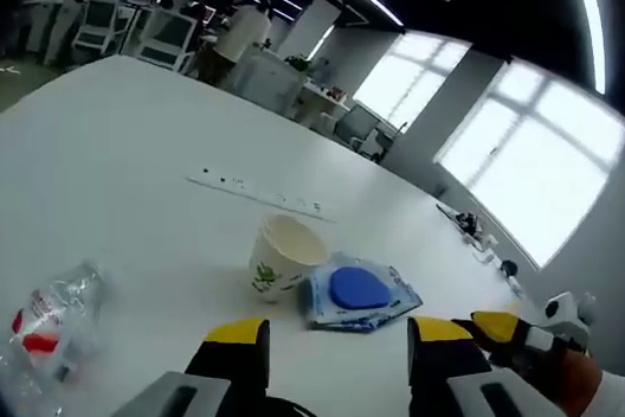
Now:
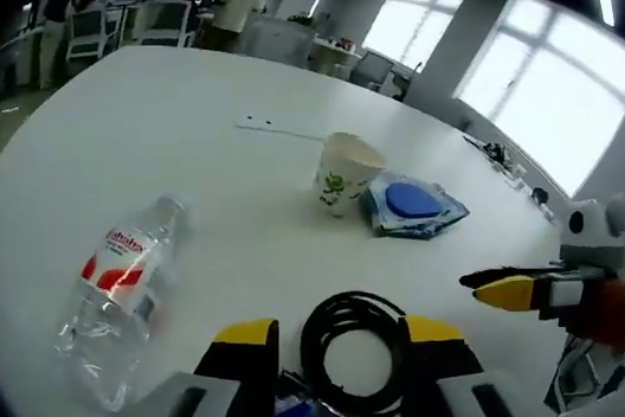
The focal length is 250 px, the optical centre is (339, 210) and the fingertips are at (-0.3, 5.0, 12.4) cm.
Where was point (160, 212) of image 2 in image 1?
[81, 281]
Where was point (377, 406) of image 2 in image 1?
out of view
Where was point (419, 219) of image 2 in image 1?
[363, 311]
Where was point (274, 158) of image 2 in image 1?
[217, 224]
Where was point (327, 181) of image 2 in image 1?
[258, 270]
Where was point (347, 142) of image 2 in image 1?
[286, 230]
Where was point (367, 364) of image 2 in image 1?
out of view
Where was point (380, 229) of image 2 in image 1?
[314, 323]
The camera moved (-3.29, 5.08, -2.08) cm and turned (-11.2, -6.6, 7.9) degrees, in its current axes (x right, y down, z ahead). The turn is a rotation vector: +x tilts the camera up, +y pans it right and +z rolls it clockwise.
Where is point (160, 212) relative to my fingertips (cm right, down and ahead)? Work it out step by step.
Same point in image 1: (81, 281)
Lens distortion: too large to triangulate
Depth by eye ≈ 14.3 cm
Right of the camera ≈ -12.6 cm
Down from the camera ≈ 0.2 cm
From the fingertips = (right, down, depth) − fingertips = (-12.6, 0.2, 14.3) − (-0.3, 5.0, 12.4) = (-12.3, -4.8, 1.9) cm
Between the fingers? no
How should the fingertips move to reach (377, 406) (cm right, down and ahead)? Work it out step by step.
Same point in image 1: out of view, so can't triangulate
Depth by eye ≈ 13.7 cm
Right of the camera ≈ 2.7 cm
Down from the camera ≈ 14.1 cm
From the fingertips = (right, down, depth) − fingertips = (2.7, 14.1, 13.7) − (-0.3, 5.0, 12.4) = (3.0, 9.1, 1.3) cm
Between the fingers? no
